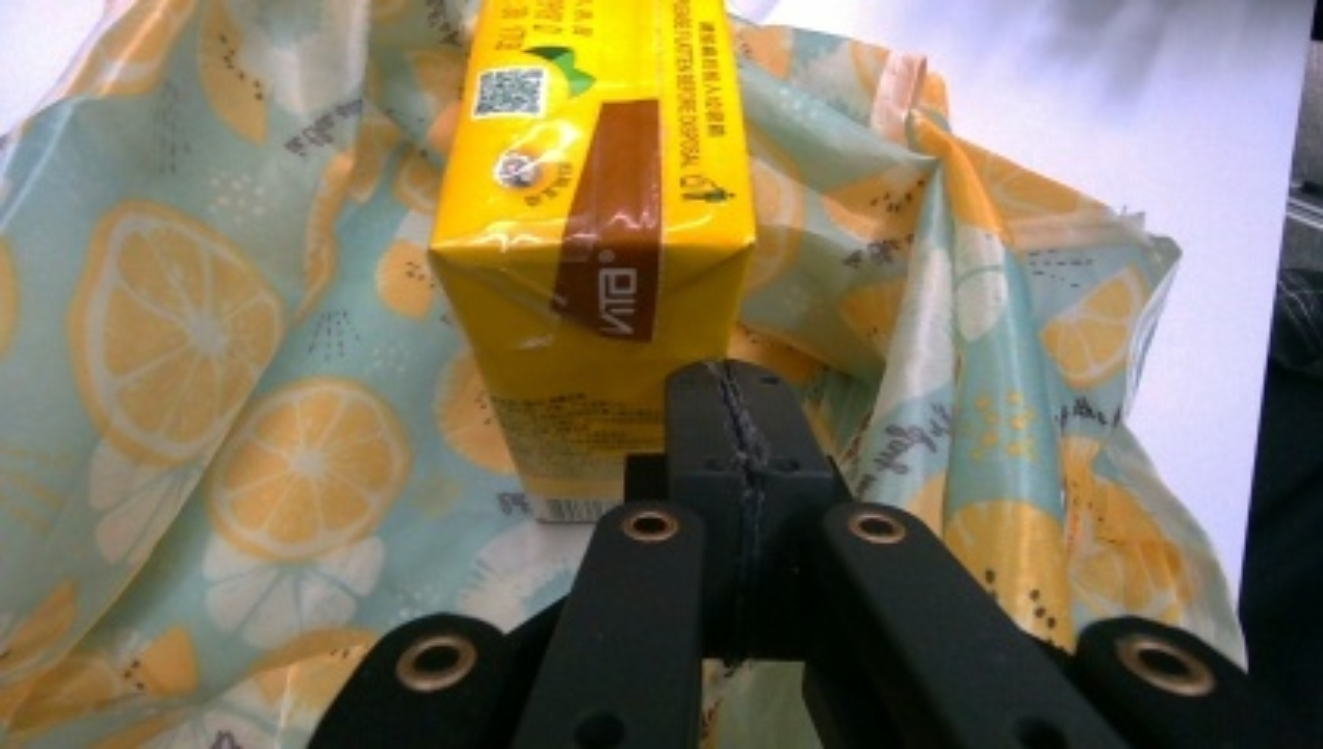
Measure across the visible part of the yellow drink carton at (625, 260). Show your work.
Actual size ≈ 3.8 cm
Opposite edges: (432, 260), (747, 260)
Size in the image = 747 − 432 = 315 px
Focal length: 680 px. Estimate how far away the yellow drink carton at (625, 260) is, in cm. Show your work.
Depth = focal length × actual size ÷ size in the image = 680 × 3.8 ÷ 315 = 8.2 cm
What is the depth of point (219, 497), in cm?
16.9
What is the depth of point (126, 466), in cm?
11.1
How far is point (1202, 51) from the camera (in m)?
0.278
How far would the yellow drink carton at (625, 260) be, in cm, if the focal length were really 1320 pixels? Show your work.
Depth = focal length × actual size ÷ size in the image = 1320 × 3.8 ÷ 315 = 15.9 cm
